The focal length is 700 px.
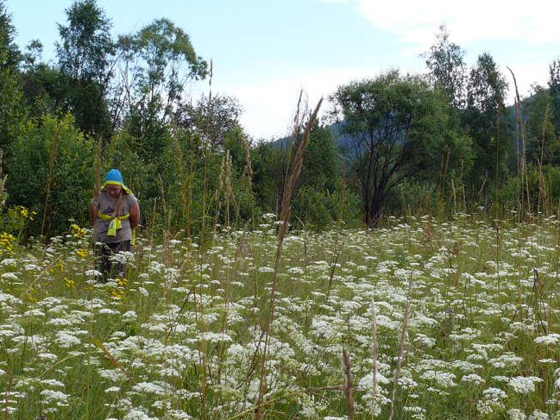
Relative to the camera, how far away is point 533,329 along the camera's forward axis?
12.1 feet

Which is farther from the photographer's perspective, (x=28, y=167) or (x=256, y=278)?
(x=28, y=167)

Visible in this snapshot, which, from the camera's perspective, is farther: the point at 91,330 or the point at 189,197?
the point at 91,330

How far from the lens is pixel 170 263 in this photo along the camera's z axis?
4.23 metres

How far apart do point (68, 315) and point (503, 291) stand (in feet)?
9.25

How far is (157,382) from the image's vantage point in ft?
9.92

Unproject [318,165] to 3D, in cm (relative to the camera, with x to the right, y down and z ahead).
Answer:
(214, -231, 3667)

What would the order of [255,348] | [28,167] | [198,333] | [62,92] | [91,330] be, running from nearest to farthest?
[255,348]
[198,333]
[91,330]
[28,167]
[62,92]

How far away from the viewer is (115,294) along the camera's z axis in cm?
577

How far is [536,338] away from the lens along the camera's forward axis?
3455mm

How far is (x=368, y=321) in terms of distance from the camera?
3427mm

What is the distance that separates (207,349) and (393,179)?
3815 centimetres

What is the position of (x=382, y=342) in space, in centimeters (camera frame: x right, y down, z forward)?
(60, 76, 394)

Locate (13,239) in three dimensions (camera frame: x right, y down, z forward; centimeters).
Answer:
(-232, 27, 645)

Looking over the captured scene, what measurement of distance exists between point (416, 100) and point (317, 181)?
923 cm

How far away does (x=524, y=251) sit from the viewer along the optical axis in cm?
595

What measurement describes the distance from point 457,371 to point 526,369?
370 mm

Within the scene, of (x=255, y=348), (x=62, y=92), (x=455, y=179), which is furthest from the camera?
(x=62, y=92)

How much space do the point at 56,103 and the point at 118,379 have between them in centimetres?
4728

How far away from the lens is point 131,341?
344 centimetres

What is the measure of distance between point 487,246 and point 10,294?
453 centimetres

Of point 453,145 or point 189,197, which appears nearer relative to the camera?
point 189,197

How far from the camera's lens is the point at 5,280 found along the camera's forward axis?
6.22 metres
